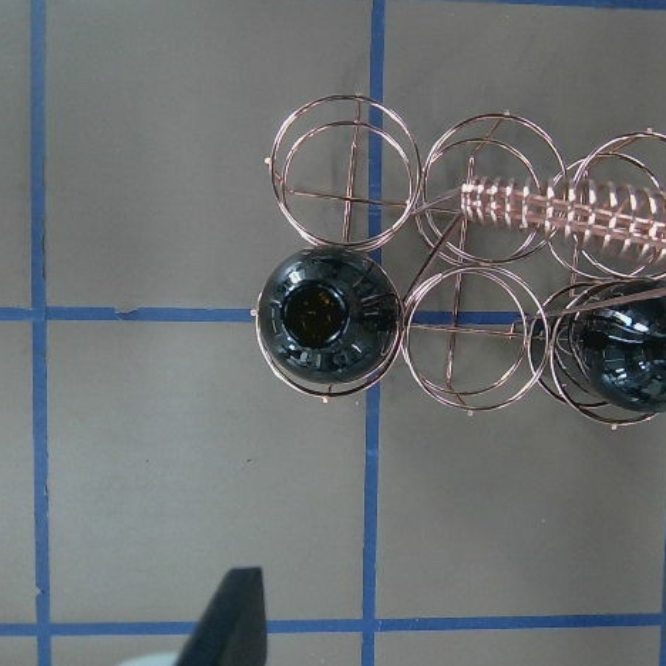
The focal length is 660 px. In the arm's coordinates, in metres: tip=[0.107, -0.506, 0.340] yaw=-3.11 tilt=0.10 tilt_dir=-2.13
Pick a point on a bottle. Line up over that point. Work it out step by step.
Bottle: at (330, 306)
Going straight down, the gripper lands at: (403, 407)
Offset right in the image ≈ -0.037 m
Offset up in the image ≈ 0.068 m
Image right, in the arm's axes = (cos(yaw), sin(yaw)) = (cos(-3.11), sin(-3.11)) = (-1.000, -0.032)
Image up, in the arm's axes = (-sin(yaw), cos(yaw)) = (0.032, -1.000)
Move = offset right · image right + offset up · image up = -0.037 · (-1.000, -0.032) + 0.068 · (0.032, -1.000) = (0.039, -0.067) m
Target = tip + move = (0.107, -0.506) + (0.039, -0.067) = (0.146, -0.573) m
Length of the move = √(0.039² + (-0.067)²) = 0.078 m
Lined up before the move (within 0.02 m)? 0.078 ≥ 0.02, so no
